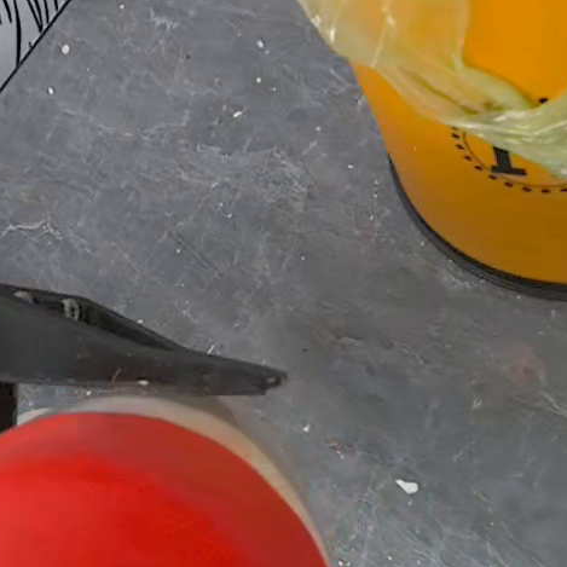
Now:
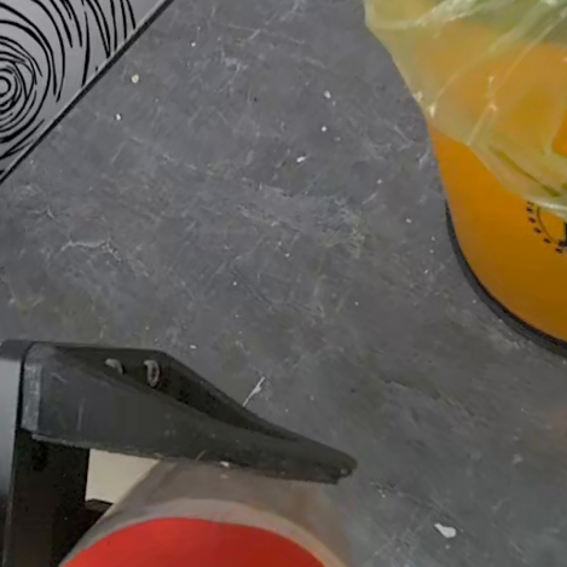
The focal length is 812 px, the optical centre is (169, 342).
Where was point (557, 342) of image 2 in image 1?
[510, 277]
